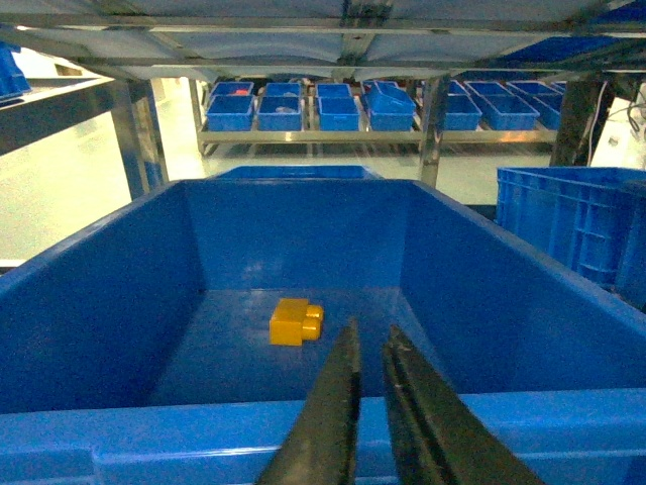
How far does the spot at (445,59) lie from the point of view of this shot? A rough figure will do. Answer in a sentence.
The image puts the spot at (445,59) at a depth of 0.65 m.
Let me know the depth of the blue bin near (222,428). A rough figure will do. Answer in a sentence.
The blue bin near (222,428) sits 0.13 m from the camera.
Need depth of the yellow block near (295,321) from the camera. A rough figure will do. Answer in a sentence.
The distance from the camera to the yellow block near (295,321) is 0.48 m.
